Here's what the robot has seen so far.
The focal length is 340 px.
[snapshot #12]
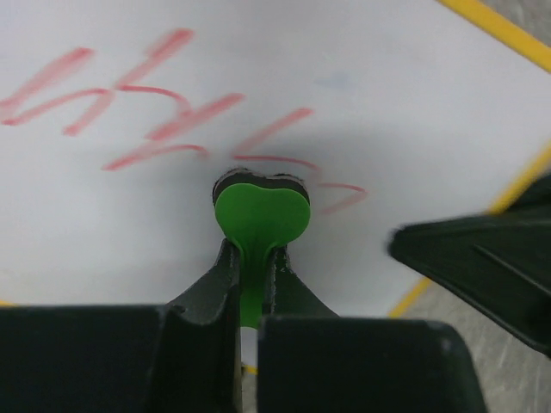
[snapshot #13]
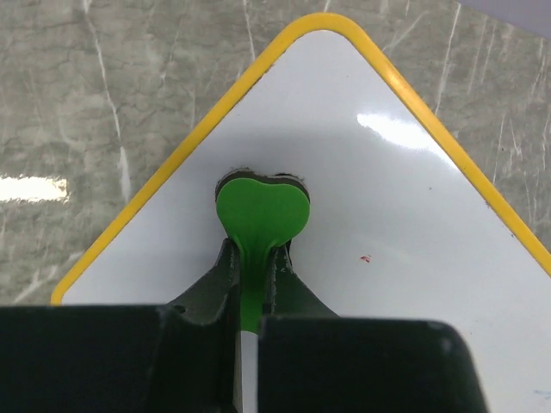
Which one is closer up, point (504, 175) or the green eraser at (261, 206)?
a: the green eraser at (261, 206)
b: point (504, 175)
a
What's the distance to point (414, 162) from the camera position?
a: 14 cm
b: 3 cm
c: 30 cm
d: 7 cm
a
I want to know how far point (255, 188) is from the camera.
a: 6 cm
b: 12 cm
b
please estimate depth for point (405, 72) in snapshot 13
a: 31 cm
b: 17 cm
a
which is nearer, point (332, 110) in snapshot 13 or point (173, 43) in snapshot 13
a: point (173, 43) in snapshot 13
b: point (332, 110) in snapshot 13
b
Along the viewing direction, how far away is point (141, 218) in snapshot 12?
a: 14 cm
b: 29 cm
a
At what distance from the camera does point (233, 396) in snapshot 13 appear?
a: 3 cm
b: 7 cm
b
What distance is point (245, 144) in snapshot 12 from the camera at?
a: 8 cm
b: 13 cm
b
